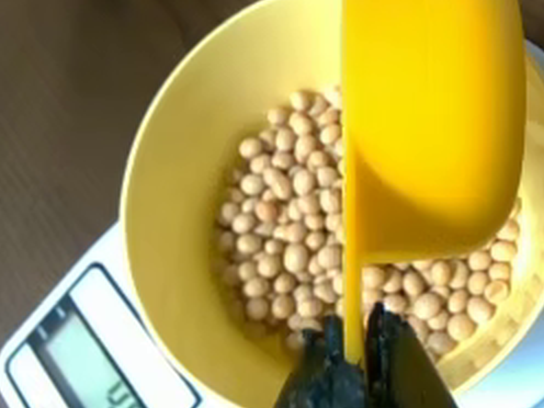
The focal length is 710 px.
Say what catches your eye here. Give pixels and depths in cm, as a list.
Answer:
- scoop (428, 108): 9.6 cm
- beans (281, 224): 21.8 cm
- scale (119, 398): 25.9 cm

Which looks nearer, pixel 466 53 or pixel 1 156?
pixel 466 53

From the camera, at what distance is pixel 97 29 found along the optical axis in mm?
336

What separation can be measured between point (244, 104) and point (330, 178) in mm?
36

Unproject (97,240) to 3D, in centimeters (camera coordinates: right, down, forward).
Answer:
(-7.1, 1.4, 30.3)

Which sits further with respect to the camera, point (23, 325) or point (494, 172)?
point (23, 325)

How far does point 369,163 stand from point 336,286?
11.3 cm

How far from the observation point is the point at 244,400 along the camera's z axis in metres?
0.175

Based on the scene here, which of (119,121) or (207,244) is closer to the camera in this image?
(207,244)

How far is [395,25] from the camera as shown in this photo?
0.318 ft

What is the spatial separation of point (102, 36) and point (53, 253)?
0.335 ft

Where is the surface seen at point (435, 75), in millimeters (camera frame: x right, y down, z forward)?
(23, -18, 96)

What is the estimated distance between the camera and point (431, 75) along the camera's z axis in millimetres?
96

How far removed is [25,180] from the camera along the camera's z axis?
325 millimetres

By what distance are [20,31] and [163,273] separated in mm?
205

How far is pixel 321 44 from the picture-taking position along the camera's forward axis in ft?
0.705

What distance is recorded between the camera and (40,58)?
34.3 cm

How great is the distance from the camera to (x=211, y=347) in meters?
0.194
